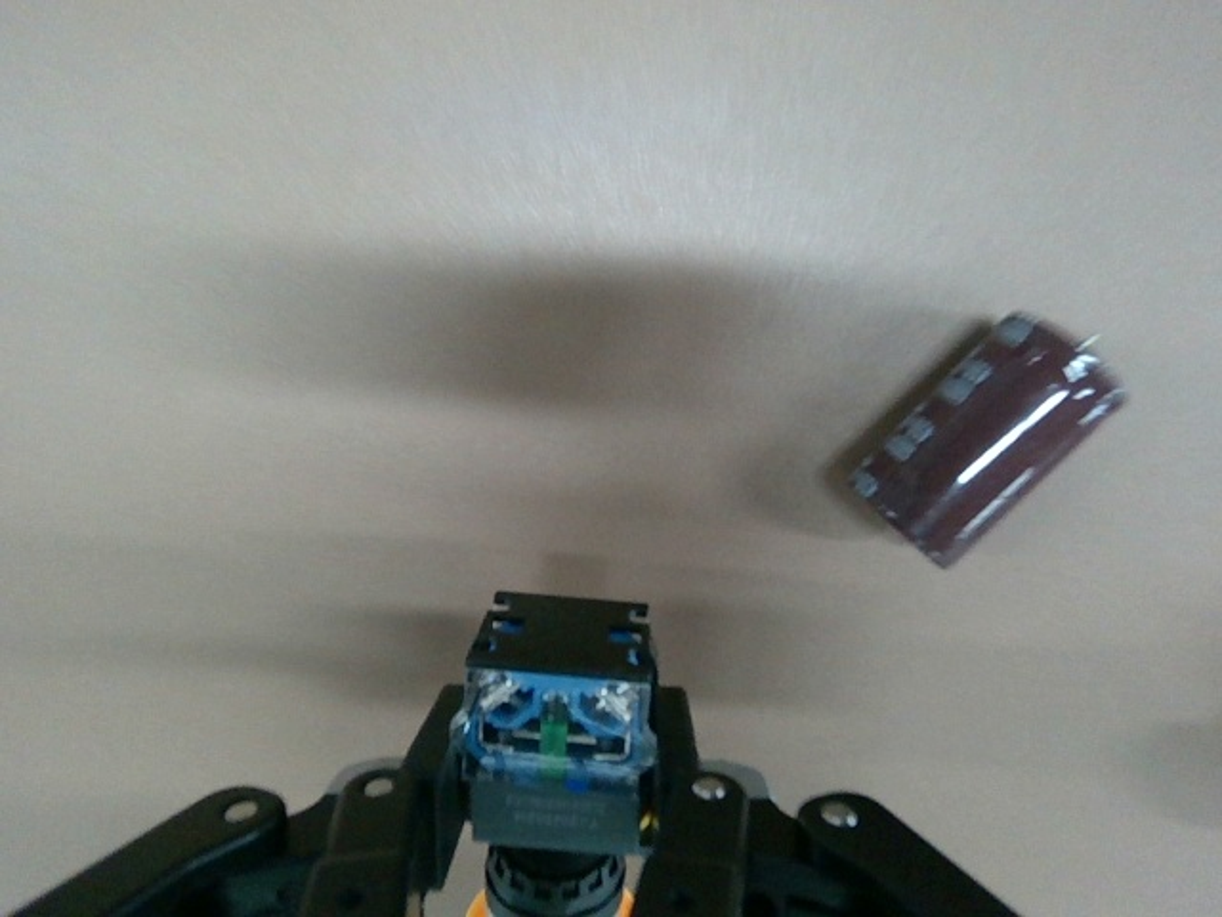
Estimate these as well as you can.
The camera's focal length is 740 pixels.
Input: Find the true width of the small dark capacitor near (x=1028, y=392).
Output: 2.8 cm
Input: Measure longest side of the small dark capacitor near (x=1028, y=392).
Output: 5.1 cm
